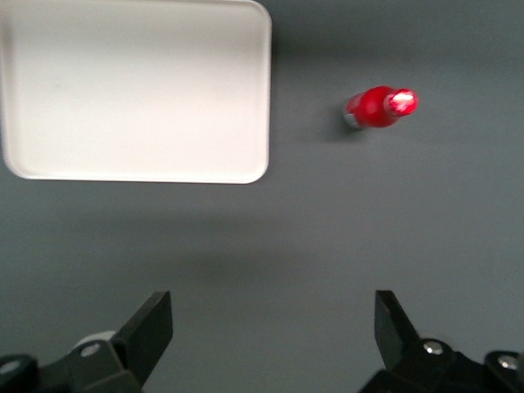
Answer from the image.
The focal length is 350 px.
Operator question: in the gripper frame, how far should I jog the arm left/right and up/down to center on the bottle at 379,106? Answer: Move the gripper 10.8cm right and 10.3cm up.
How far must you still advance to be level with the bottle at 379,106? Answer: 24.8cm.
